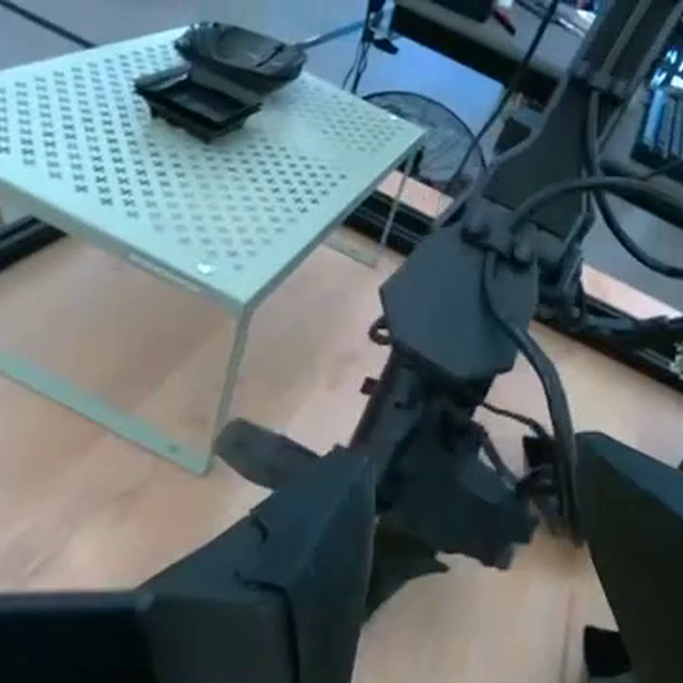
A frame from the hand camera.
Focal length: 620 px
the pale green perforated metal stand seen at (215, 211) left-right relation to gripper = left
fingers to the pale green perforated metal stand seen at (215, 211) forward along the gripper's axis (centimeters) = 26.1
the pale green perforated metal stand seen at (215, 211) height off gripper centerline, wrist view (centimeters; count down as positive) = -0.9
